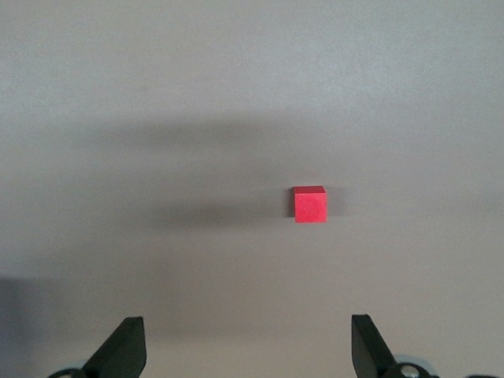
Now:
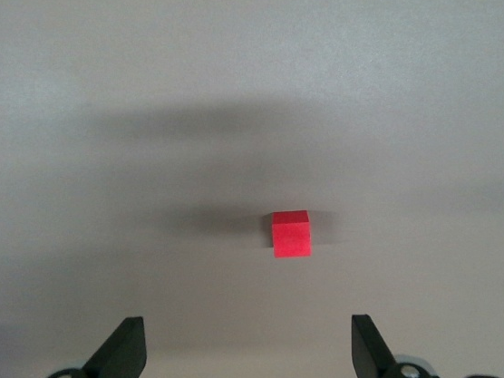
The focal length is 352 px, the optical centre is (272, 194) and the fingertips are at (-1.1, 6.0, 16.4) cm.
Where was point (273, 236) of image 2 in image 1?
[294, 204]
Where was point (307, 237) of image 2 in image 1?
[324, 207]
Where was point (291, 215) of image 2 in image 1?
[309, 189]
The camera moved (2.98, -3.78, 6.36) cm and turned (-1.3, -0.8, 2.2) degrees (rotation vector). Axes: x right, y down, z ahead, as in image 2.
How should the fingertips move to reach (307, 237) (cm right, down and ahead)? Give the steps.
Match in image 1: (324, 207)
Lens distortion: small
With the camera's turn undone = (324, 207) rotated by (1.3, 0.8, -2.2) degrees = (329, 197)
Parallax in y = 197 - 237 = -40 px
Pixels from centre = 197 - 194 = 3 px
Depth = (focal length * move down - pixels from centre * move ahead) / parallax = (352 * (-3.78) - 3 * 6.36) / (-40) = (-1330.56 - 19.08) / (-40) = -1349.64 / (-40) = 33.7 cm
Right of the camera = (x - centre x) * depth / focal length = (307 - 272) * 33.7 / 352 = 3.4 cm
Down from the camera = (y - centre y) * depth / focal length = (237 - 194) * 33.7 / 352 = 4.1 cm
From the fingertips = (right, down, depth) - fingertips = (3.4, 4.1, 33.7) - (-1.1, 6.0, 16.4) = (4.5, -1.9, 17.3) cm
Between the fingers? no
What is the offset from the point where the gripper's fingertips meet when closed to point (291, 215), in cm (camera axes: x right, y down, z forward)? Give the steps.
Match in image 1: (309, 189)
Lens distortion: small
With the camera's turn undone = (309, 189) rotated by (1.3, 0.8, -2.2) degrees = (314, 179)
Parallax in y = 179 - 215 = -36 px
Pixels from centre = 179 - 194 = -15 px
Depth = (focal length * move down - pixels from centre * move ahead) / parallax = (352 * (-3.78) - (-15) * 6.36) / (-36) = (-1330.56 - (-95.4)) / (-36) = -1235.16 / (-36) = 34.3 cm
Right of the camera = (x - centre x) * depth / focal length = (291 - 272) * 34.3 / 352 = 1.9 cm
Down from the camera = (y - centre y) * depth / focal length = (215 - 194) * 34.3 / 352 = 2.0 cm
From the fingertips = (right, down, depth) - fingertips = (1.9, 2.0, 34.3) - (-1.1, 6.0, 16.4) = (3.0, -4.0, 17.9) cm
Between the fingers? no
